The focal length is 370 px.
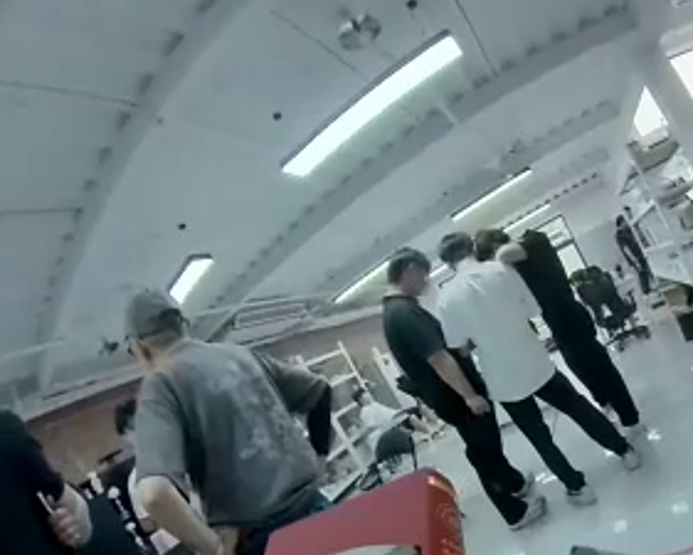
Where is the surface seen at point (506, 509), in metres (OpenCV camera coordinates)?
(0.812, 1.284, 1.652)

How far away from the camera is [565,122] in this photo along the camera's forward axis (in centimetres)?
397.2

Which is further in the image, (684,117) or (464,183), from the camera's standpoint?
(464,183)

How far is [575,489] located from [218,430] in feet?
5.690

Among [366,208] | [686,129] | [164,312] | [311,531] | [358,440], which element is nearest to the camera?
[311,531]

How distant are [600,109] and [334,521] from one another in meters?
5.148

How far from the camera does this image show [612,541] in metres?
1.024

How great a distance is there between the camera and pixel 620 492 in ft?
4.259

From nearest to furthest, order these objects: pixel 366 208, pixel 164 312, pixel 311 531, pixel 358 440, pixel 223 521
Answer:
pixel 311 531, pixel 223 521, pixel 164 312, pixel 366 208, pixel 358 440

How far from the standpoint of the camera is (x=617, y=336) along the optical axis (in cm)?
371.5

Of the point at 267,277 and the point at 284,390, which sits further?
the point at 267,277

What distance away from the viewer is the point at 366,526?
0.239m

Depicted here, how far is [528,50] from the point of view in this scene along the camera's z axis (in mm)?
2631

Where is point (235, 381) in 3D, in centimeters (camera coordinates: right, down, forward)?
(-30.4, 26.1, 101.6)

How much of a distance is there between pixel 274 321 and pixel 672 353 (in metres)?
4.606

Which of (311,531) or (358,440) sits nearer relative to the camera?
(311,531)

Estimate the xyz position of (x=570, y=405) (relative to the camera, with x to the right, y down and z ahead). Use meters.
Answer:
(1.121, 0.639, 1.572)

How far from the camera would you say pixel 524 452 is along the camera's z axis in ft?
8.381

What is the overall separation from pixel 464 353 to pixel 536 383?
16.61 inches

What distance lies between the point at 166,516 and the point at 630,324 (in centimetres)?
505.2

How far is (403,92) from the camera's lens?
2.076 meters

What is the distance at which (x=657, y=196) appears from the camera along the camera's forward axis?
2.626 meters

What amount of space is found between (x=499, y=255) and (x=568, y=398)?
83.7 cm
